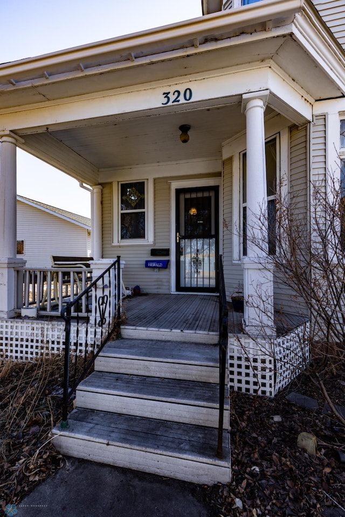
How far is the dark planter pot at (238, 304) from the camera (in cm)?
368.4
